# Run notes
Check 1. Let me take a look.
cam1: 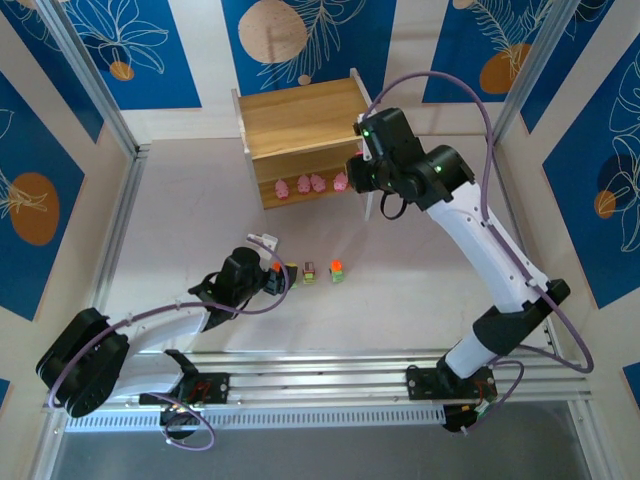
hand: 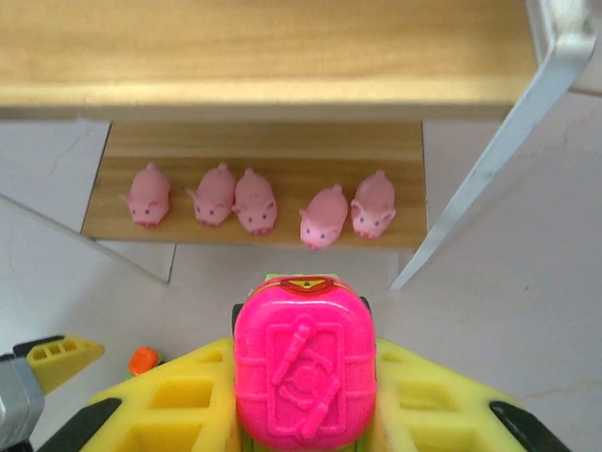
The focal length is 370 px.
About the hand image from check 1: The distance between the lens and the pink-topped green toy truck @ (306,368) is 0.064 m.
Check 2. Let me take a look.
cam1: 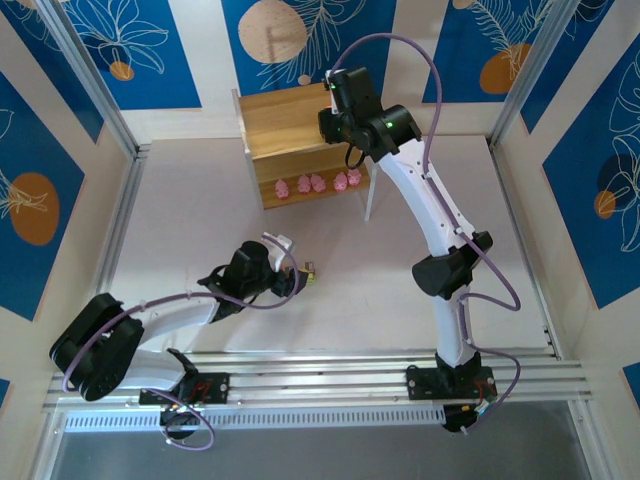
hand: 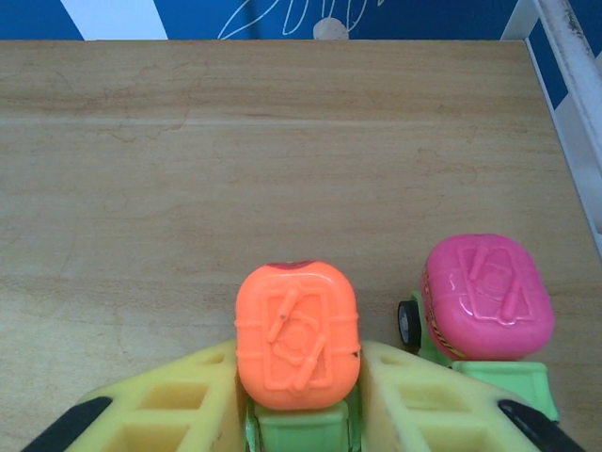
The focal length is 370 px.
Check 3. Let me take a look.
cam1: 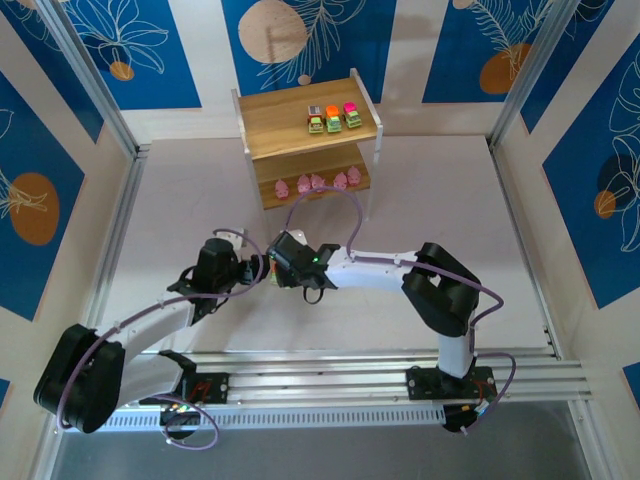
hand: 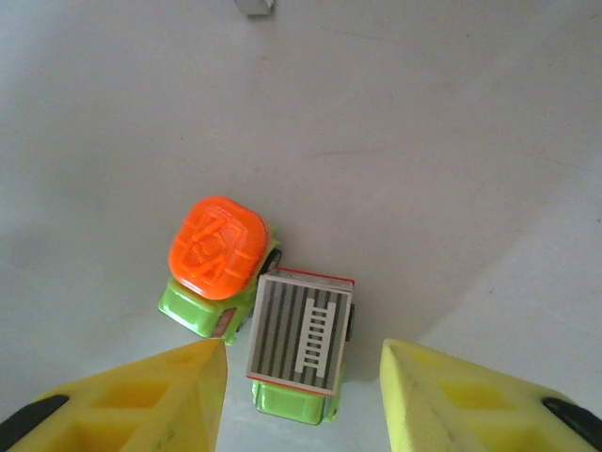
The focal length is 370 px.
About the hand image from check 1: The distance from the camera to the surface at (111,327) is 0.448 m.
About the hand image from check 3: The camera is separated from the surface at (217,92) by 0.148 m.
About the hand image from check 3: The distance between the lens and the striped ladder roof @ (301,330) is 0.099 m.
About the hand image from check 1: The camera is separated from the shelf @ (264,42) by 0.142 m.
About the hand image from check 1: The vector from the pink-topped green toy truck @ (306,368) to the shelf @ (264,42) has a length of 0.124 m.
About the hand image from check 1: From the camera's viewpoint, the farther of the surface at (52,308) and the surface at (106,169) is the surface at (52,308).
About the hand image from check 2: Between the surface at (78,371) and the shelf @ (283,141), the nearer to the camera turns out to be the surface at (78,371).
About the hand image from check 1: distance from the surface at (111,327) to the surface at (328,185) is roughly 0.329 m
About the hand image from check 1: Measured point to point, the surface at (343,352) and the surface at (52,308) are 0.517 m apart.
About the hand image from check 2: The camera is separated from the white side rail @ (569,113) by 0.133 m.
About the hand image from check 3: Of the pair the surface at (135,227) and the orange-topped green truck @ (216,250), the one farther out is the surface at (135,227).
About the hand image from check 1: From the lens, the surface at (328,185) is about 0.309 m away.
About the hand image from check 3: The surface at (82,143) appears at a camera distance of 0.157 m.
